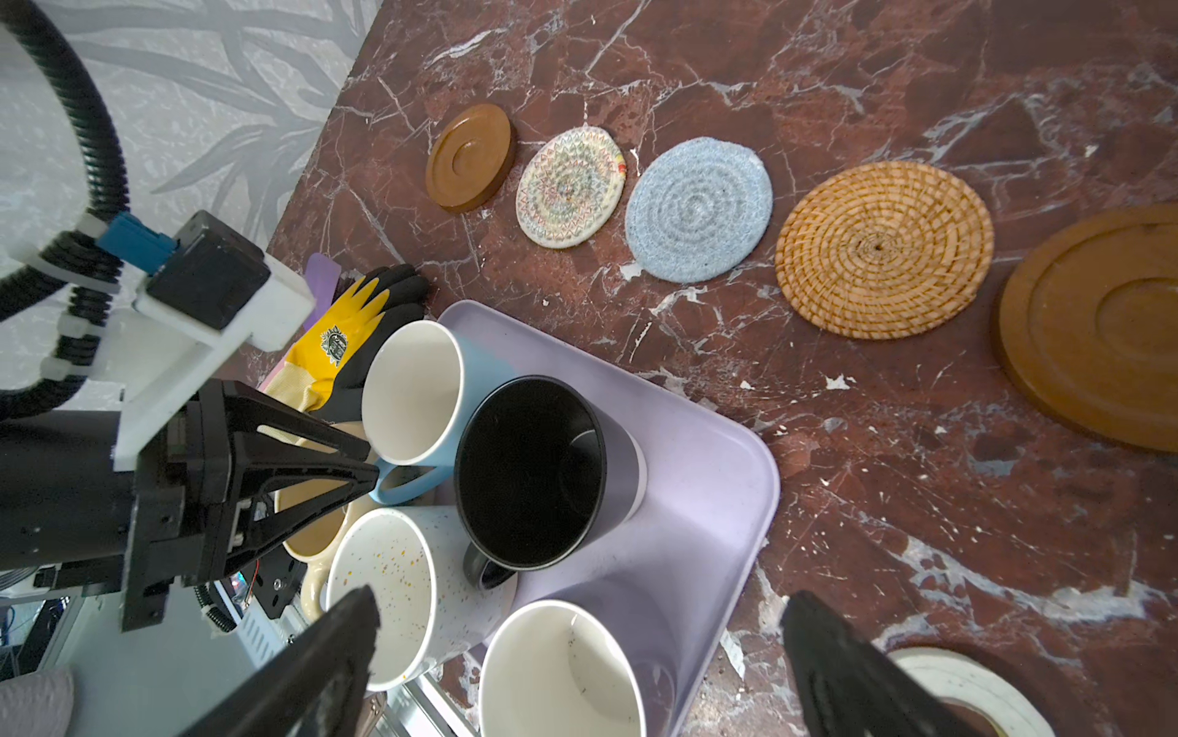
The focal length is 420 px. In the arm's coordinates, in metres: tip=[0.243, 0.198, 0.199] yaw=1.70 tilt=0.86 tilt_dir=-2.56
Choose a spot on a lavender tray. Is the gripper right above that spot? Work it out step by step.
Lavender tray: at (685, 546)
Going straight down, the gripper lands at: (707, 540)
Offset right in the image ≈ -0.015 m
Offset up in the image ≈ -0.003 m
Image right, in the arm's axes = (cos(yaw), sin(yaw)) = (cos(1.70), sin(1.70)) = (-0.129, 0.992)
Image up, in the arm's axes = (-sin(yaw), cos(yaw)) = (-0.992, -0.129)
Move = offset right × image right + offset up × image up = -0.015 × (-0.129, 0.992) + (-0.003) × (-0.992, -0.129) = (0.005, -0.014) m
Target = tip + move = (0.243, 0.198) + (0.005, -0.014) = (0.248, 0.184) m
Length of the move = √(0.005² + (-0.014)²) = 0.015 m
Lined up (within 0.02 m)? 0.015 < 0.02, so yes
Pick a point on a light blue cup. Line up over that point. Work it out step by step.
Light blue cup: at (431, 374)
Going straight down, the gripper lands at: (707, 540)
Offset right in the image ≈ -0.160 m
Offset up in the image ≈ 0.099 m
Image right, in the arm's axes = (cos(yaw), sin(yaw)) = (cos(1.70), sin(1.70)) = (-0.129, 0.992)
Image up, in the arm's axes = (-sin(yaw), cos(yaw)) = (-0.992, -0.129)
Move = offset right × image right + offset up × image up = -0.160 × (-0.129, 0.992) + 0.099 × (-0.992, -0.129) = (-0.078, -0.171) m
Target = tip + move = (0.243, 0.198) + (-0.078, -0.171) = (0.165, 0.027) m
Length of the move = √((-0.078)² + (-0.171)²) = 0.188 m
Lined up already (within 0.02 m)? 0.188 ≥ 0.02, so no
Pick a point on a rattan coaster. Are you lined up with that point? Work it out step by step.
Rattan coaster: at (885, 244)
Going straight down, the gripper lands at: (707, 540)
Offset right in the image ≈ 0.117 m
Offset up in the image ≈ 0.158 m
Image right, in the arm's axes = (cos(yaw), sin(yaw)) = (cos(1.70), sin(1.70)) = (-0.129, 0.992)
Image up, in the arm's axes = (-sin(yaw), cos(yaw)) = (-0.992, -0.129)
Move = offset right × image right + offset up × image up = 0.117 × (-0.129, 0.992) + 0.158 × (-0.992, -0.129) = (-0.172, 0.096) m
Target = tip + move = (0.243, 0.198) + (-0.172, 0.096) = (0.071, 0.294) m
Length of the move = √((-0.172)² + 0.096²) = 0.197 m
Lined up (within 0.02 m)? 0.197 ≥ 0.02, so no
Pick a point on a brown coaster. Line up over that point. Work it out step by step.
Brown coaster: at (472, 157)
Going straight down, the gripper lands at: (707, 540)
Offset right in the image ≈ -0.199 m
Offset up in the image ≈ 0.338 m
Image right, in the arm's axes = (cos(yaw), sin(yaw)) = (cos(1.70), sin(1.70)) = (-0.129, 0.992)
Image up, in the arm's axes = (-sin(yaw), cos(yaw)) = (-0.992, -0.129)
Move = offset right × image right + offset up × image up = -0.199 × (-0.129, 0.992) + 0.338 × (-0.992, -0.129) = (-0.310, -0.241) m
Target = tip + move = (0.243, 0.198) + (-0.310, -0.241) = (-0.067, -0.043) m
Length of the move = √((-0.310)² + (-0.241)²) = 0.393 m
Lined up already (within 0.02 m)? 0.393 ≥ 0.02, so no
